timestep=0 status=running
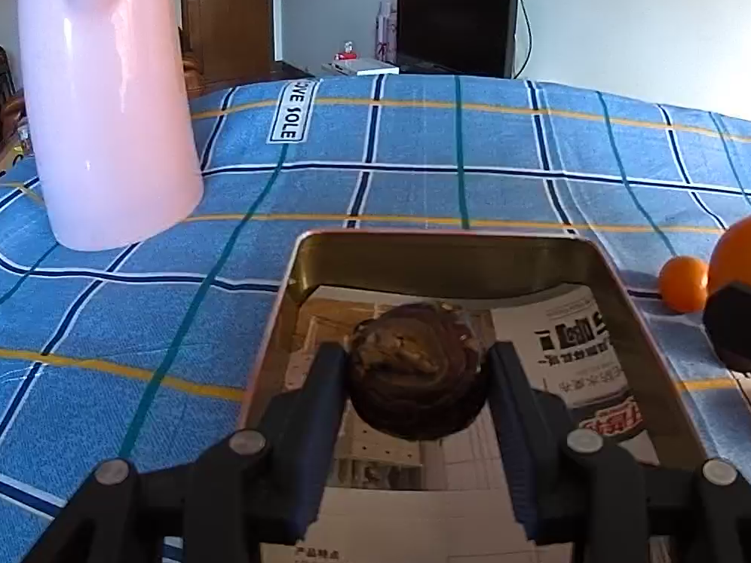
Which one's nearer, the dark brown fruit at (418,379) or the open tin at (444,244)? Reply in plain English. The dark brown fruit is closer.
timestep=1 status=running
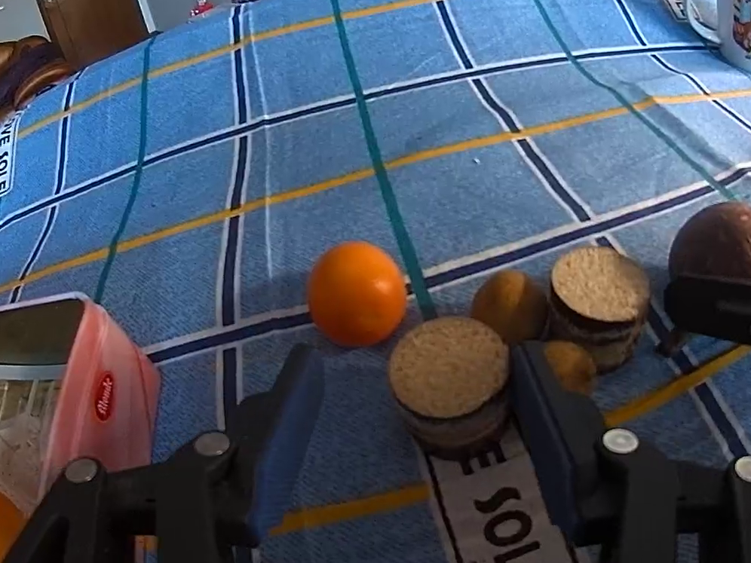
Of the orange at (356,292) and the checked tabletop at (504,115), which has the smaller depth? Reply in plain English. The orange is closest.
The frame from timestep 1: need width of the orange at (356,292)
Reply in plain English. roughly 3 centimeters
